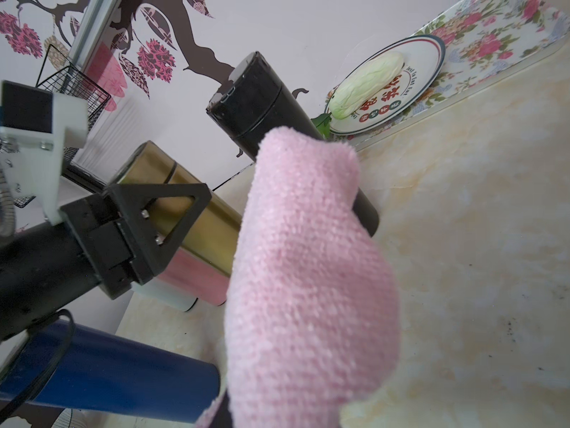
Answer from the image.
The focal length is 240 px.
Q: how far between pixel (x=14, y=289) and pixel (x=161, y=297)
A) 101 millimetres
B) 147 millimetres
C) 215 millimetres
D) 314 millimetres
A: D
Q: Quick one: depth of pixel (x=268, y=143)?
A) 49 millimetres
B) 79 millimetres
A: B
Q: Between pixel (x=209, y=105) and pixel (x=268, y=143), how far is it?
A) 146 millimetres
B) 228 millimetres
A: A
